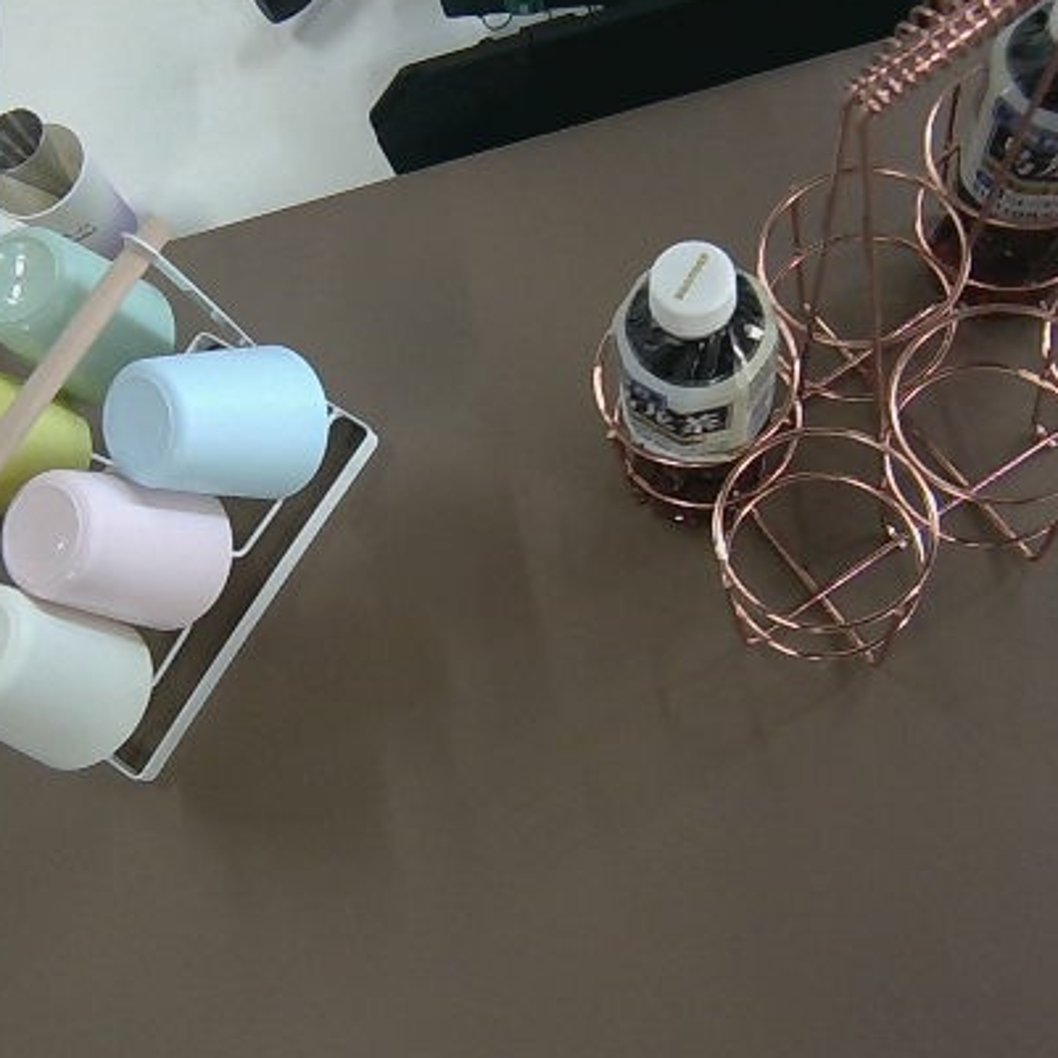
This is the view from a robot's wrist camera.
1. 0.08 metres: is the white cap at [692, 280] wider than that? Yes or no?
no
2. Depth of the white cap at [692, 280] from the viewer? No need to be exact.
18 inches
